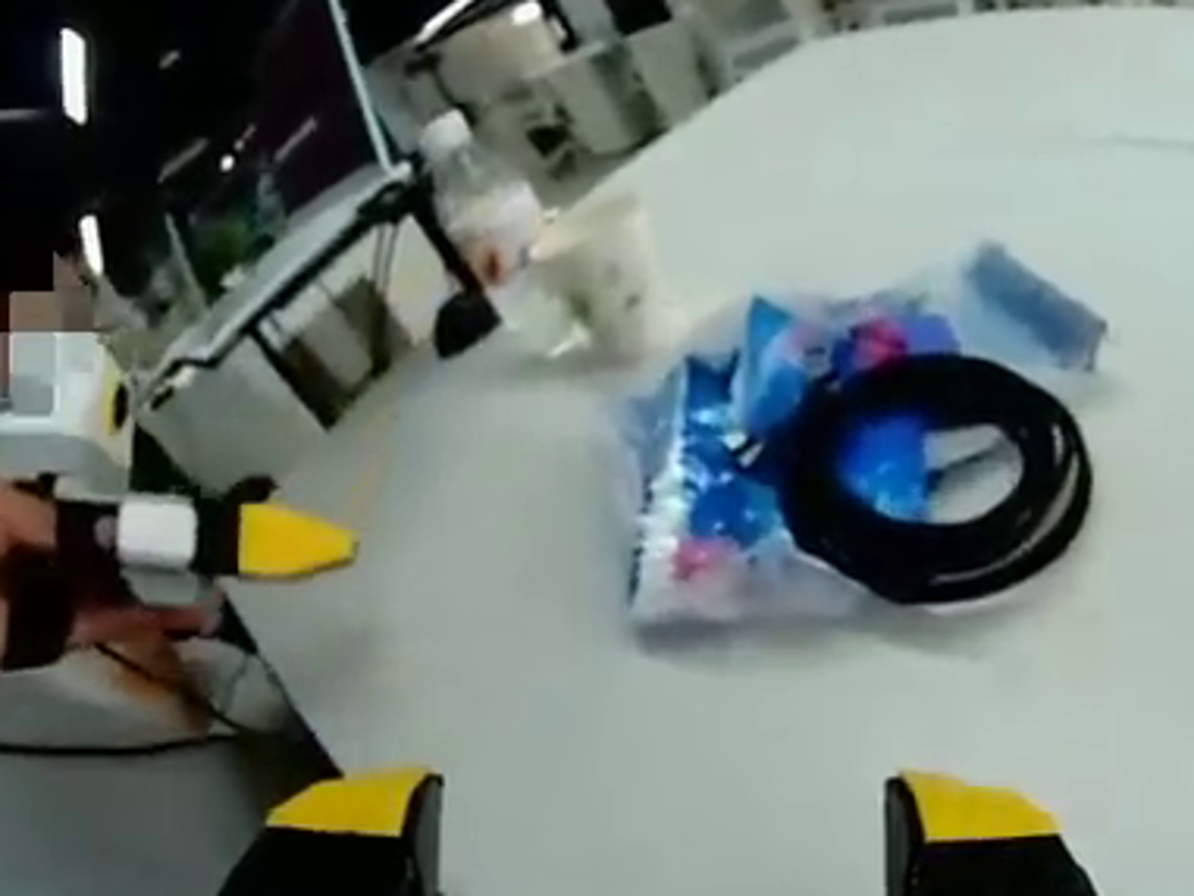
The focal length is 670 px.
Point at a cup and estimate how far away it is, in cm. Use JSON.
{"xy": [597, 249], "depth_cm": 34.1}
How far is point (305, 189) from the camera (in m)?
0.653
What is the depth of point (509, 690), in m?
0.250
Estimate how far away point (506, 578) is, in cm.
30.0
